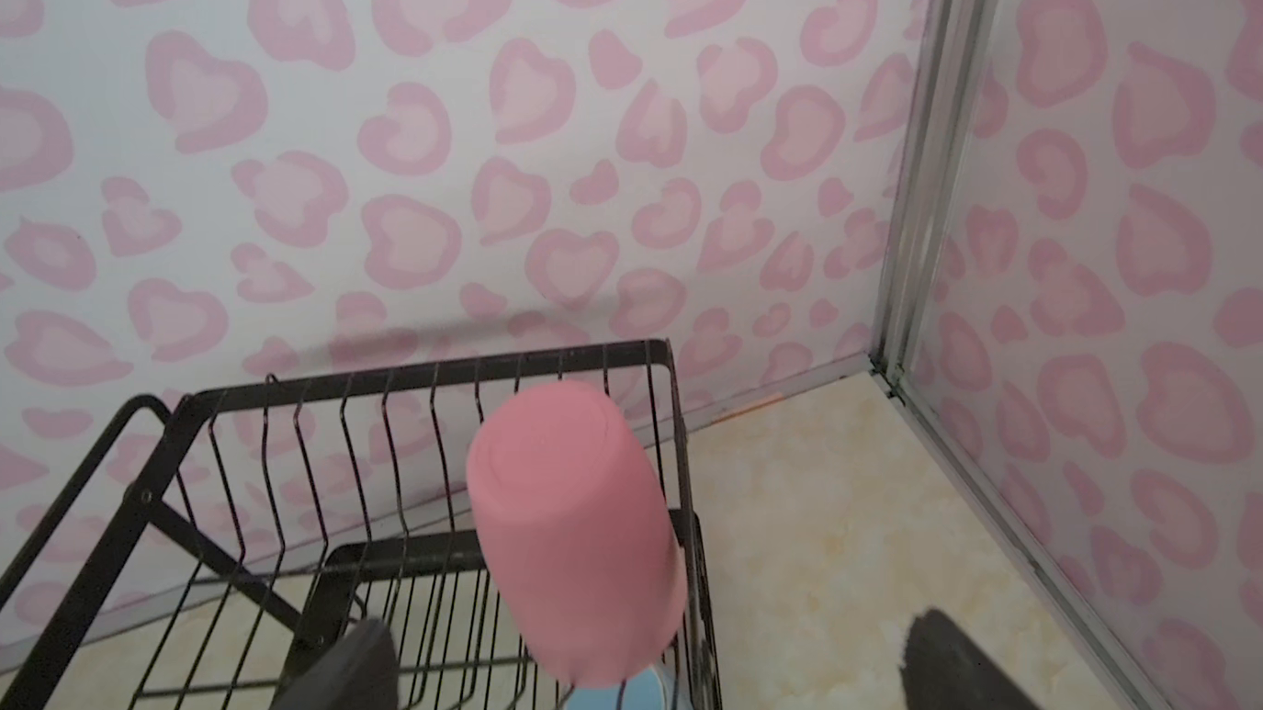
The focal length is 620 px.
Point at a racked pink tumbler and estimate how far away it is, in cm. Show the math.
Pixel: (584, 558)
Endpoints: (529, 389), (623, 679)
Apparent span = √((623 - 529)² + (679 - 389)²) = 305 px
True span ≈ 11.6 cm
Depth = focal length × true span / apparent span = 620 × 11.6 / 305 = 23.6 cm
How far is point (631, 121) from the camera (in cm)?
42.9
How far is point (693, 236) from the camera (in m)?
0.50
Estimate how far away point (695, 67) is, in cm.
42.0
